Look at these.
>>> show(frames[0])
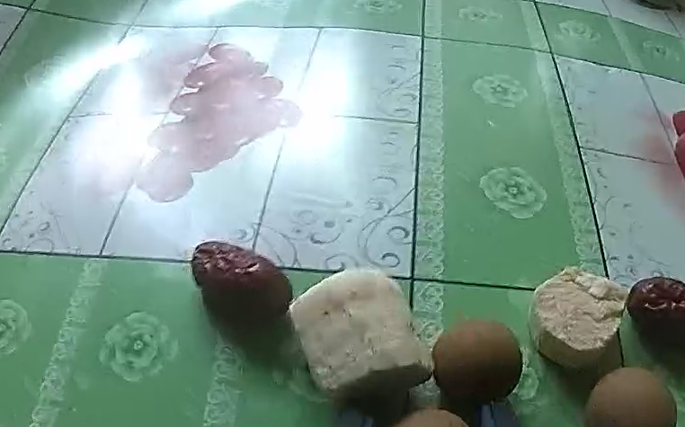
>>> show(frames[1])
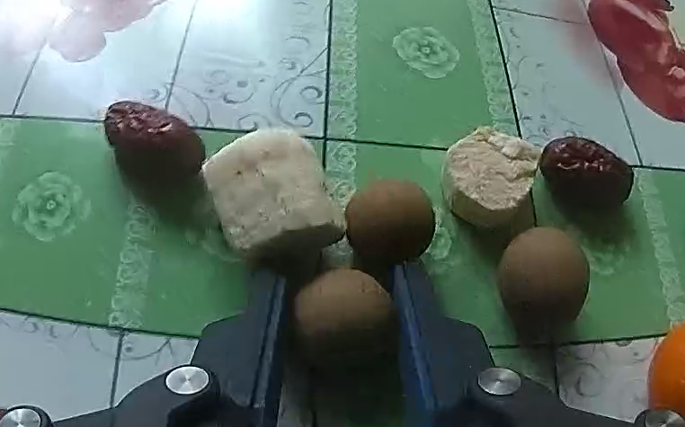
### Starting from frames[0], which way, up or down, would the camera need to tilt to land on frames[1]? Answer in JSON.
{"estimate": "down"}

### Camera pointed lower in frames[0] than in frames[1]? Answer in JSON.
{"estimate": "no"}

